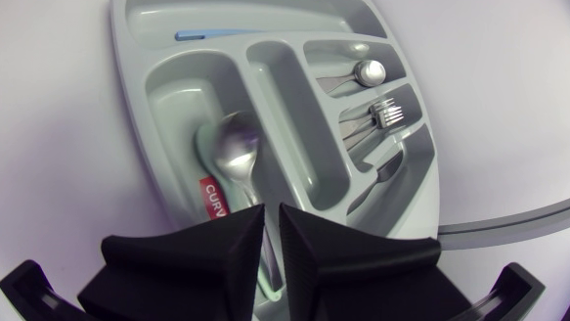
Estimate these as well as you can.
I'd like the distance from the camera to the metal spoon at x=237, y=149. (Unit: m) Tell me briefly. -> About 0.124 meters.
Need depth of the red label at x=213, y=201 from the camera. (Unit: m) Answer in a sentence. -> The red label at x=213, y=201 sits about 0.137 meters away.
distance from camera to pixel x=204, y=65, in m? Tell me briefly. -> 0.125 meters, roughly.
